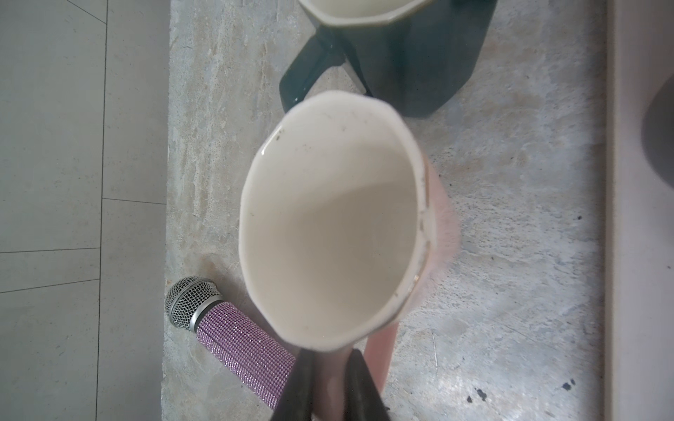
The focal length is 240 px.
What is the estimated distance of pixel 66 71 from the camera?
0.901ft

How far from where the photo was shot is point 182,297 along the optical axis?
22.4cm

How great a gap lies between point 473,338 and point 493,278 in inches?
1.61

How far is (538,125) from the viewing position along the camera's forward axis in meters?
0.147

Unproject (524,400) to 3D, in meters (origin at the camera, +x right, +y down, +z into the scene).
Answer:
(0.126, 0.104, 0.148)

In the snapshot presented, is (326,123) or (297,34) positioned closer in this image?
(326,123)

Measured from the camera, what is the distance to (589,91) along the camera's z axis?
0.138 meters

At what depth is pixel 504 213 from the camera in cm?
15.4

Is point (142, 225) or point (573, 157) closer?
point (573, 157)

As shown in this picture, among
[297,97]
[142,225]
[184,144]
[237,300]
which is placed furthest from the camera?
[142,225]

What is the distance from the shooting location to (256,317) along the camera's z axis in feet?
0.794

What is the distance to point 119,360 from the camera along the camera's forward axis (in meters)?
0.320

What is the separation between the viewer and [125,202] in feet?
1.066

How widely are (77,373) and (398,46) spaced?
1.461ft

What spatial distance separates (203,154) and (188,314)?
169mm

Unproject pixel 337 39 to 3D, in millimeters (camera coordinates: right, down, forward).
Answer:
(5, -67, 92)

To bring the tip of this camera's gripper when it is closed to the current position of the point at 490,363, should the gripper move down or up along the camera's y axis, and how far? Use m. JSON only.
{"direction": "down", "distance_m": 0.036}

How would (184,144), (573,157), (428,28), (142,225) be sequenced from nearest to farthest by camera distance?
(428,28), (573,157), (184,144), (142,225)

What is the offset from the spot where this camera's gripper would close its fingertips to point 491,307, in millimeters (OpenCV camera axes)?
(112, 1, 63)

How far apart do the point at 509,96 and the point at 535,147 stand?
36 millimetres

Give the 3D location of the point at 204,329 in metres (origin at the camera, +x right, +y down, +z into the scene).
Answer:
(-0.109, 0.089, 0.213)

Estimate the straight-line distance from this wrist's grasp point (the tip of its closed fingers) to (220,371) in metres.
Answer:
0.230

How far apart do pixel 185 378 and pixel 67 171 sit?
0.270 meters

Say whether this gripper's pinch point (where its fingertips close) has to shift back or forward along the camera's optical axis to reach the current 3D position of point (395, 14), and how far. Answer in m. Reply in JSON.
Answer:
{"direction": "back", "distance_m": 0.019}

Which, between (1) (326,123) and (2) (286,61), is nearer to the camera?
(1) (326,123)

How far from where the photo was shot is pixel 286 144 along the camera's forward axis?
9.5 centimetres

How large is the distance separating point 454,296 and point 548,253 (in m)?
0.059
